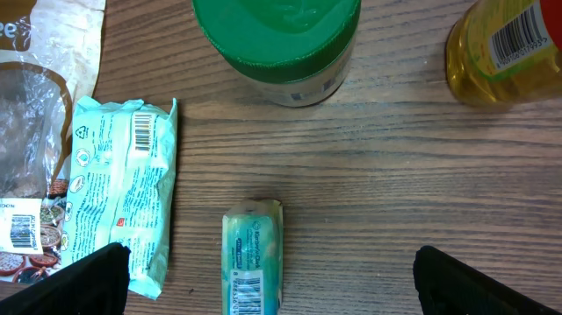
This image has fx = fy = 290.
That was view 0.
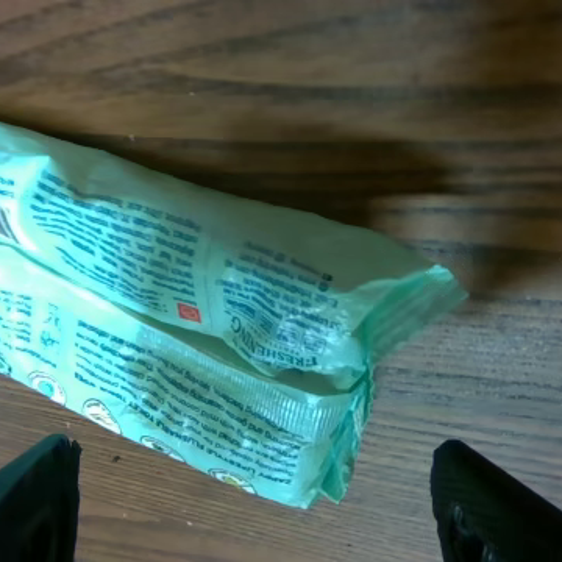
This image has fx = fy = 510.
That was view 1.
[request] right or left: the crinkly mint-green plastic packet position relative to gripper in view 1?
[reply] left
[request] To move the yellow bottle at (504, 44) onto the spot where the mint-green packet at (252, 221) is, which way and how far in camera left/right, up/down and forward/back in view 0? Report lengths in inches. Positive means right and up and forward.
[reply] -4.3, -3.2, 0.8
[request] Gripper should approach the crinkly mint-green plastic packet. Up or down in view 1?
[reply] up
